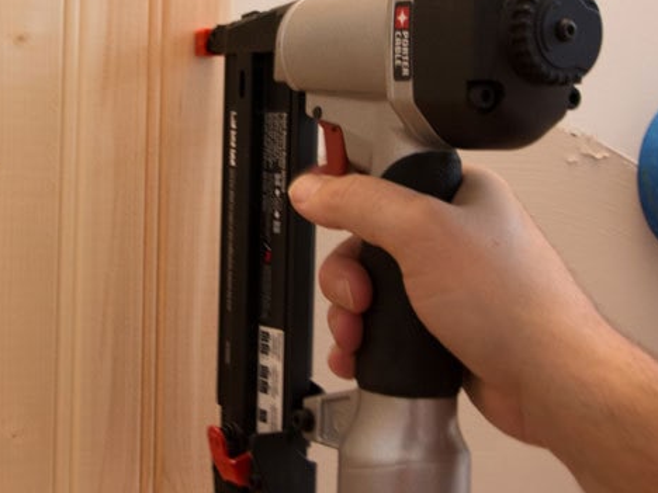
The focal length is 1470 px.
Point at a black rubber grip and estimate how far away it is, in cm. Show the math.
Position in the image: (392, 309)
Opposite edges: (398, 398), (425, 152)
Size in pixels = sqrt((425 - 398)^2 + (398 - 152)^2) = 247 px
Real size ≈ 9.8 cm
Depth = focal length * real size / size in pixels = 1470 * 9.8 / 247 = 58.3 cm
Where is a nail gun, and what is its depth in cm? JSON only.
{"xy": [404, 134], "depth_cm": 58.0}
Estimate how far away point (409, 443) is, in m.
0.567
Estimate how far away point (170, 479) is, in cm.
70.1
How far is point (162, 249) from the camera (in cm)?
70.7
